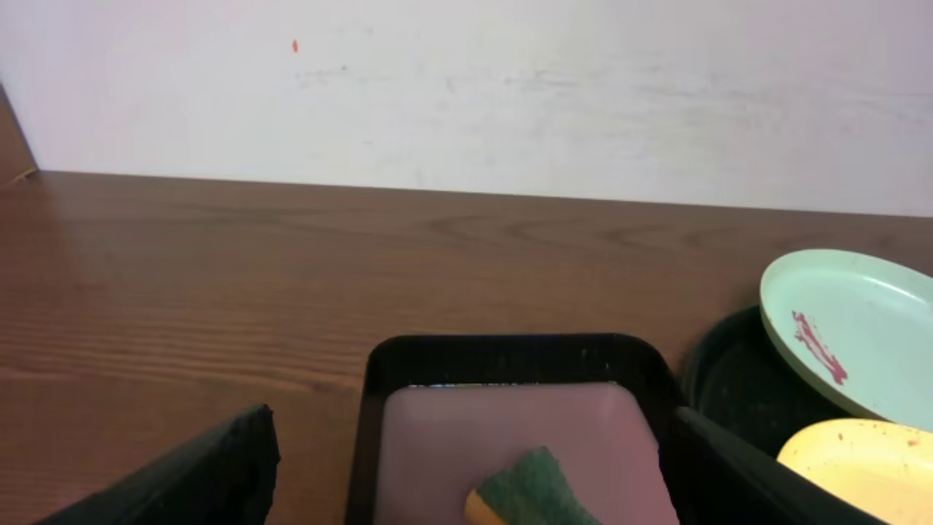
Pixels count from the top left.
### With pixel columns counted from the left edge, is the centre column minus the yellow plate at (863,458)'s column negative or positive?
negative

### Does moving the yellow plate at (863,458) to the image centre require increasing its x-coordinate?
no

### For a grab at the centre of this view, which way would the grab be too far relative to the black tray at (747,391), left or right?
left

